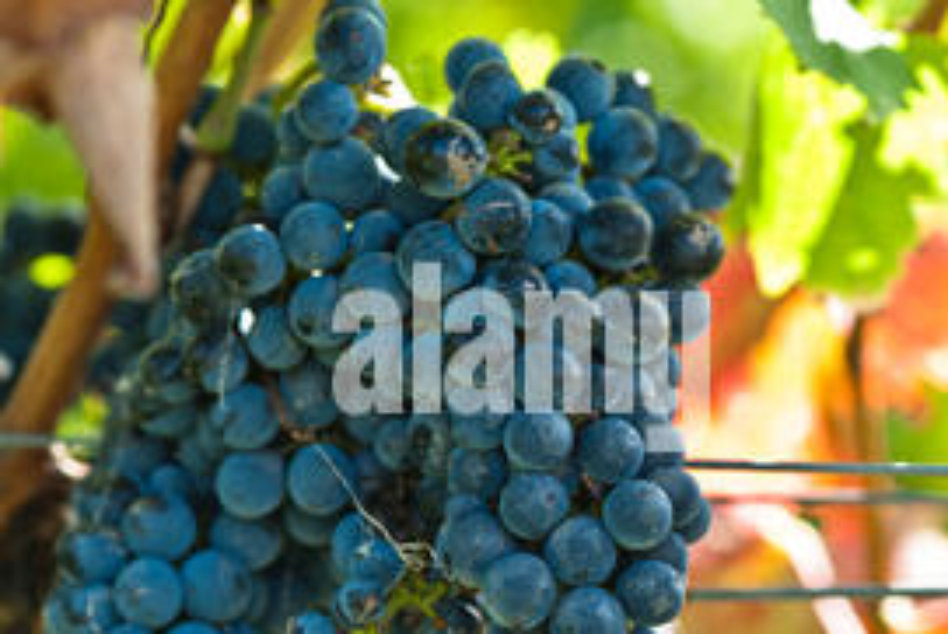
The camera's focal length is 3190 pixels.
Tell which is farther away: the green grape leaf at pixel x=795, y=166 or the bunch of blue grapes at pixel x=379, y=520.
the green grape leaf
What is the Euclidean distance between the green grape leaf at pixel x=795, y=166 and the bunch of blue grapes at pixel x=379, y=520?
15.8 cm
